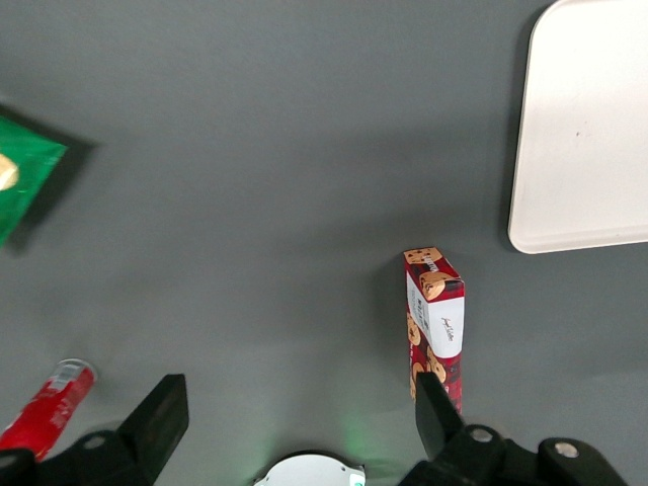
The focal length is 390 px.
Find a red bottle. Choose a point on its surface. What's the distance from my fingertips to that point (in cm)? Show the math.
Where the fingertips would meet: pixel (297, 374), depth ≈ 16.3 cm
Red bottle: pixel (45, 407), depth ≈ 43.7 cm
Forward = object depth − fingertip depth = 43.7 − 16.3 = 27.4 cm
Right of the fingertips ≈ -30.3 cm
Down from the fingertips ≈ 12.6 cm
Distance = √(forward² + right² + down²) = √(27.4² + (-30.3)² + 12.6²) = 42.8 cm
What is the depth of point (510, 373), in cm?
58.2
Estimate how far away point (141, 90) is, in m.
0.381
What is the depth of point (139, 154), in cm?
40.7
